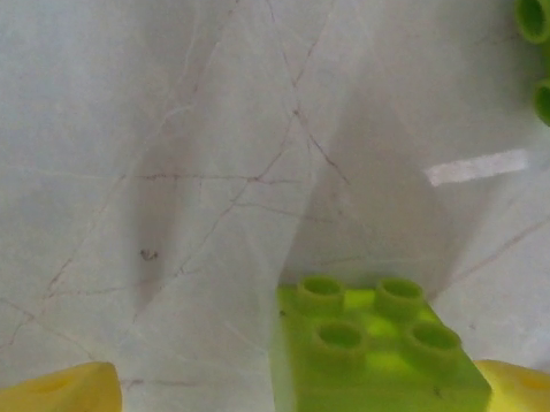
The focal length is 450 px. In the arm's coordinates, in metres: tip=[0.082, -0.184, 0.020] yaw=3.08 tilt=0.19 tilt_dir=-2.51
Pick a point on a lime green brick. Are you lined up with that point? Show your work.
Lime green brick: at (376, 393)
Going straight down, the gripper lands at: (290, 385)
Gap right in the picture ≈ 0.009 m
Gap up in the picture ≈ 0.017 m
Picture right, in the arm's axes = (cos(yaw), sin(yaw)) = (cos(3.08), sin(3.08)) = (-0.998, 0.062)
Picture up, in the arm's axes = (-sin(yaw), cos(yaw)) = (-0.062, -0.998)
Move = gap right * picture right + gap up * picture up = 0.009 * (-0.998, 0.062) + 0.017 * (-0.062, -0.998) = (-0.010, -0.016) m
Goal = tip + move = (0.082, -0.184) + (-0.010, -0.016) = (0.072, -0.200) m
Length of the move = sqrt((-0.010)^2 + (-0.016)^2) = 0.019 m
Lined up (within 0.02 m)? 0.019 < 0.02, so yes
